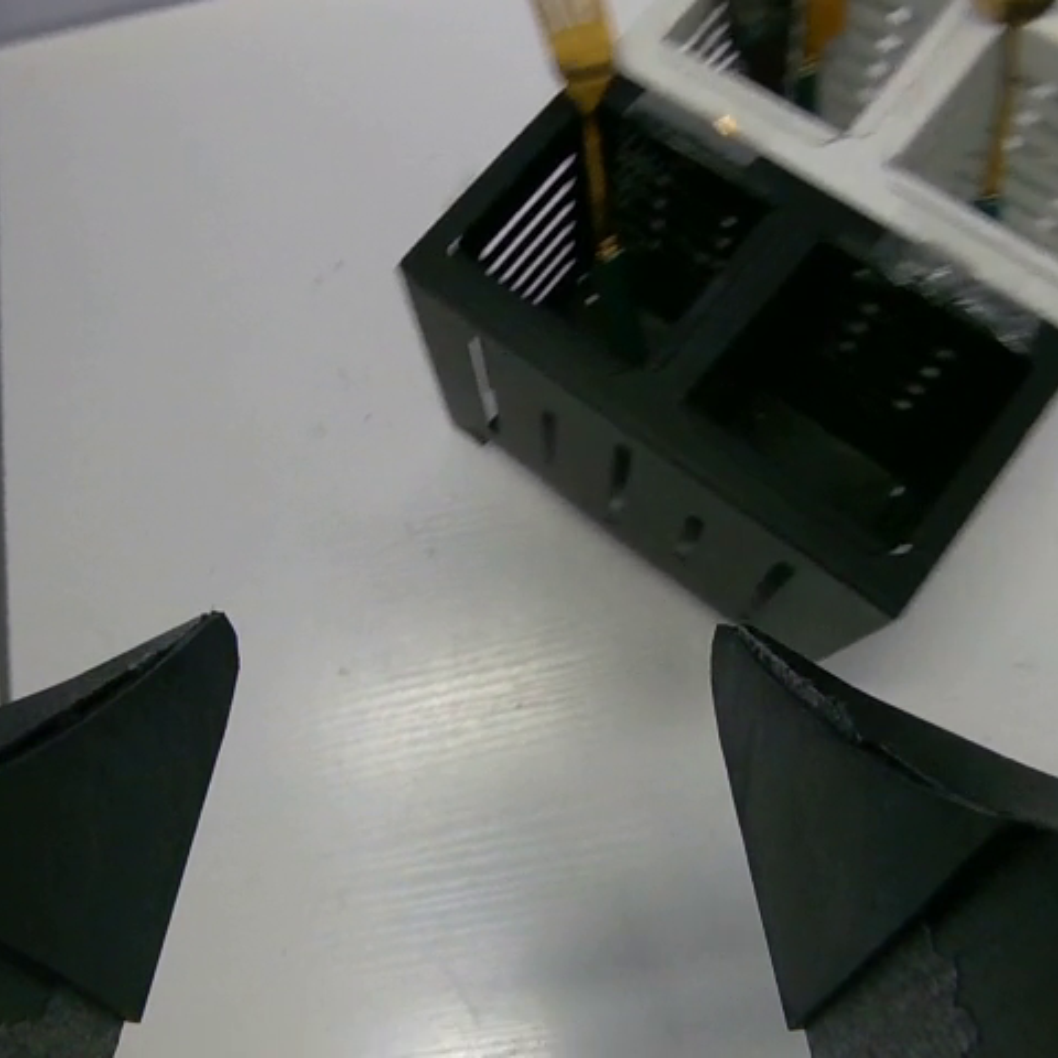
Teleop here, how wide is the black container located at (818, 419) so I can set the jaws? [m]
Around 0.186 m across.
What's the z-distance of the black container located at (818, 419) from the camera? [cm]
It's roughly 36.5 cm from the lens.
